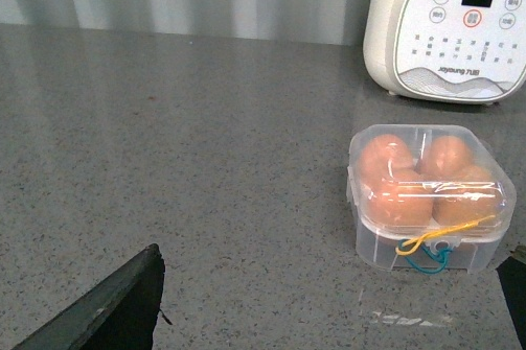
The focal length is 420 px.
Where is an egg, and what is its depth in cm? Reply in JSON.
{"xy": [399, 201], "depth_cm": 25.6}
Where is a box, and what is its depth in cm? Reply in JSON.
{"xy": [430, 195], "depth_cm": 25.6}
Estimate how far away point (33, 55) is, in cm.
61.1
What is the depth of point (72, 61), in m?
0.598
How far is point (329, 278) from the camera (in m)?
0.270
